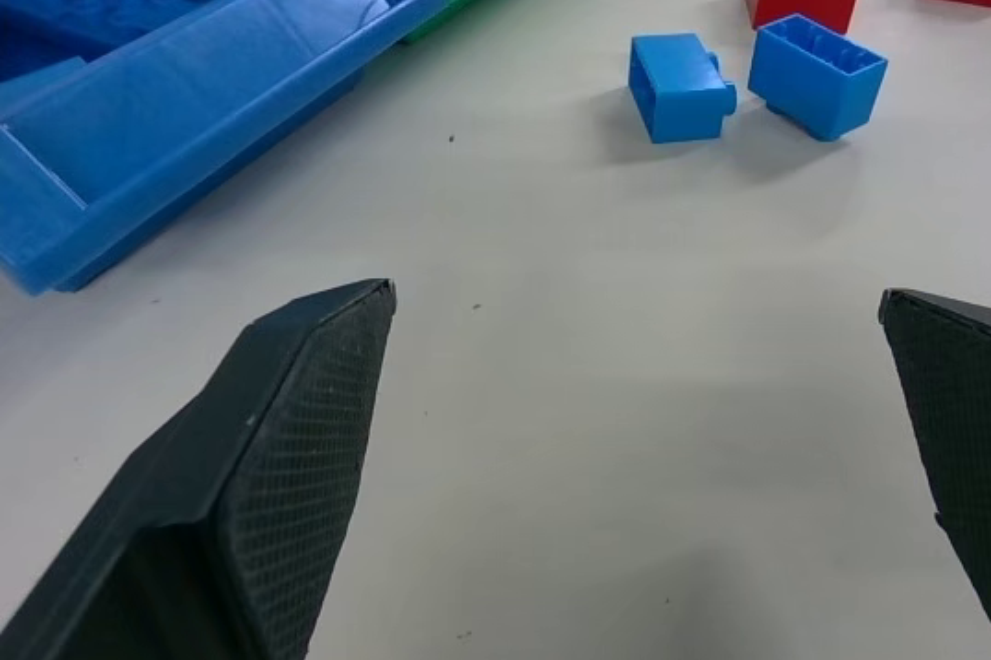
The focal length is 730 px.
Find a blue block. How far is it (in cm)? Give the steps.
Pixel: (816, 78)
Edges: (754, 46), (872, 110)
Size in the image = sqrt((872 - 754)^2 + (110 - 46)^2) = 134 px
Physical size: about 3.6 cm
Distance from the camera = focal length * physical size / size in the image = 730 * 3.6 / 134 = 19.6 cm
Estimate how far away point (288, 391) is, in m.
0.07
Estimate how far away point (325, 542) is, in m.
0.07
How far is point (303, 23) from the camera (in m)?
0.17
